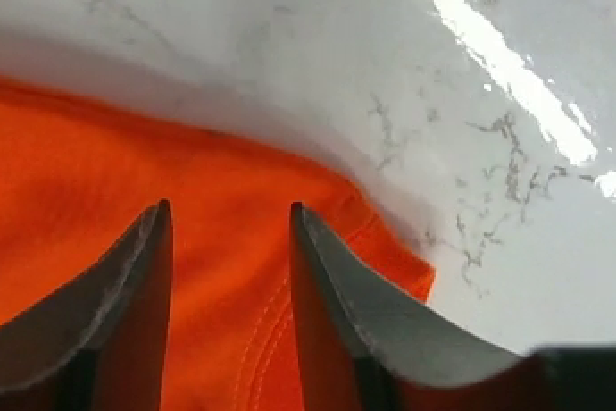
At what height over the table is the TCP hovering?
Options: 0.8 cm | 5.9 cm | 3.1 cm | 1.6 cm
3.1 cm
